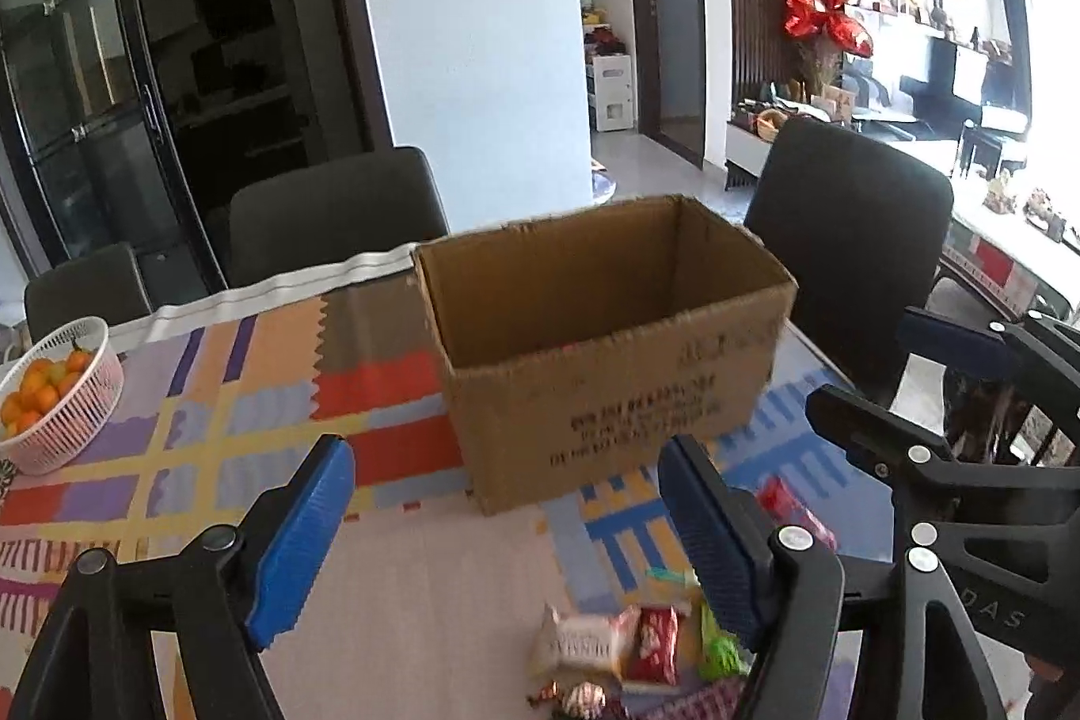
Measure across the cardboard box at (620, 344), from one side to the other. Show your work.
Physical size ≈ 20.3 cm
Opposite edges: (587, 209), (650, 463)
Size in the image = √((650 − 587)² + (463 − 209)²) = 262 px
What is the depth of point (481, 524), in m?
0.332
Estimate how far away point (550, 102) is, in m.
1.362
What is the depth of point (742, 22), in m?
1.954
